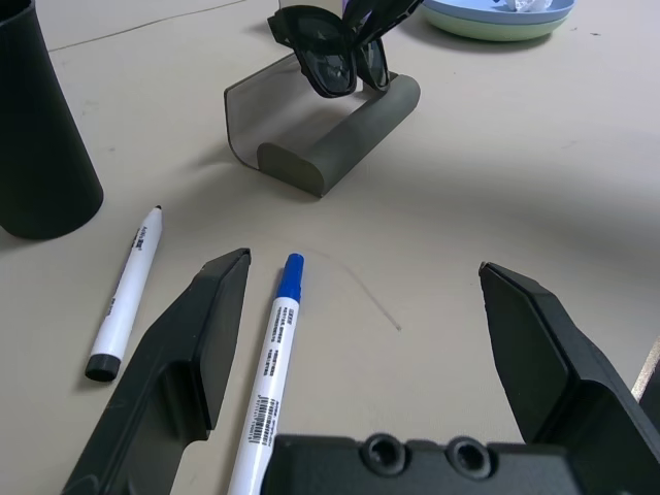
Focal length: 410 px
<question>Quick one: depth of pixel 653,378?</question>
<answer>8 inches</answer>
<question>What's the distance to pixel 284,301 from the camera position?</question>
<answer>9 inches</answer>
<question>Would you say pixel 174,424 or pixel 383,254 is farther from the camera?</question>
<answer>pixel 383,254</answer>
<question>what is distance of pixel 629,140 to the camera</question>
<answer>14 inches</answer>
